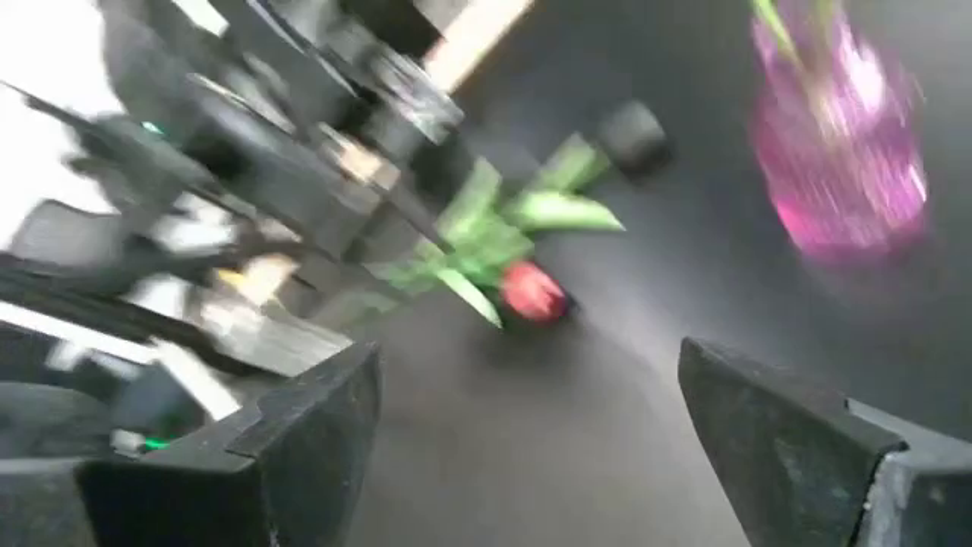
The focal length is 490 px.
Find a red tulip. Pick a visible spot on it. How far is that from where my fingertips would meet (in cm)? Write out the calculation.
Where the fingertips would meet: at (543, 357), depth ≈ 10.9 cm
Red tulip: at (532, 290), depth ≈ 35.9 cm
Forward = object depth - fingertip depth = 35.9 - 10.9 = 25.0 cm
Right of the fingertips ≈ 1.6 cm
Down from the fingertips ≈ -0.6 cm
Distance = √(forward² + right² + down²) = √(25.0² + 1.6² + (-0.6)²) = 25.1 cm
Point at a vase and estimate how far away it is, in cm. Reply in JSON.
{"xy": [836, 143], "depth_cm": 21.0}
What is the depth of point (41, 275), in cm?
50.5
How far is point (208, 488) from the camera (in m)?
0.049
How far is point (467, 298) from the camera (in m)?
0.433
